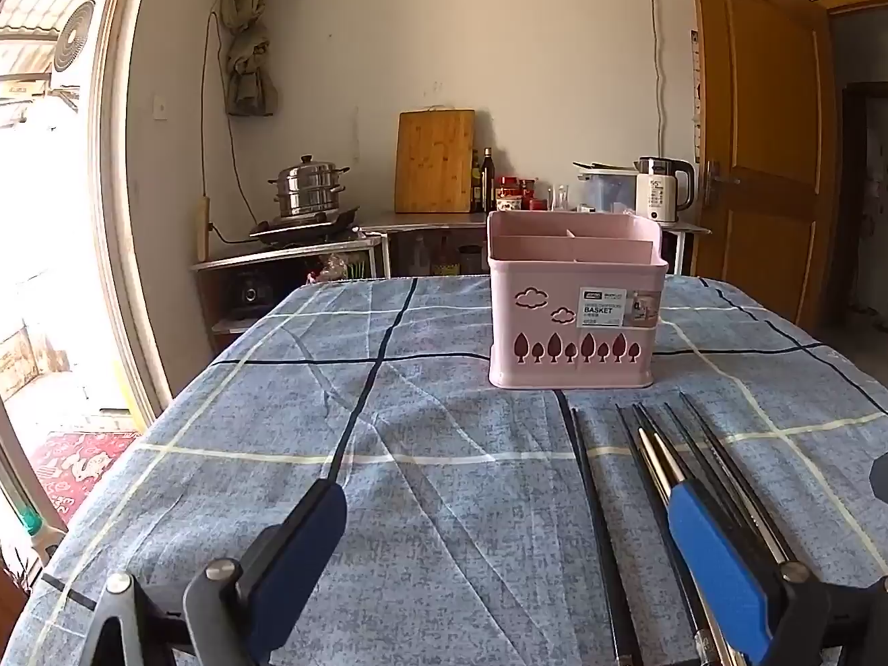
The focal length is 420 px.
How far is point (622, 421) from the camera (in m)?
0.30
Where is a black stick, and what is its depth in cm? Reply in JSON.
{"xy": [691, 600], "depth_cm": 16.2}
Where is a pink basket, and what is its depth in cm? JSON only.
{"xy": [575, 280], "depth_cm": 31.3}
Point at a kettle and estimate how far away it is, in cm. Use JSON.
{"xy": [657, 183], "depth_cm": 121.0}
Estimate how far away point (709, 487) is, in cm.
23.2
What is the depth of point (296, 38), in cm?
119.6
